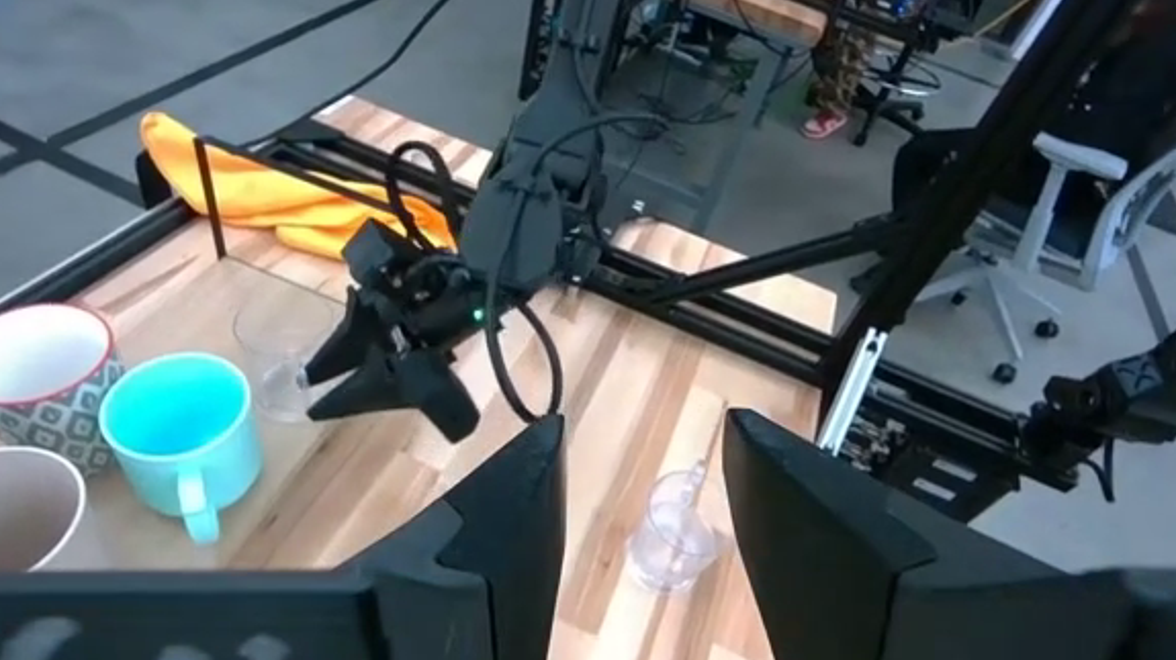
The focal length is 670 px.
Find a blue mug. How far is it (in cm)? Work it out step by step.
Position in the image: (176, 407)
Endpoints: (119, 381), (252, 481)
Size in the image = √((252 − 119)² + (481 − 381)²) = 166 px
True size ≈ 10.7 cm
Distance = focal length × true size ÷ size in the image = 670 × 10.7 ÷ 166 = 43.2 cm
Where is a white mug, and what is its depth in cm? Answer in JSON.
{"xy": [31, 368], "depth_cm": 42.0}
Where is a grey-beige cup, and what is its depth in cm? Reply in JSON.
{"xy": [9, 522], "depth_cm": 35.5}
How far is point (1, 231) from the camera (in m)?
1.681
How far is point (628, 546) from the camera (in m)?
0.573
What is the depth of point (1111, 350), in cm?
224.9
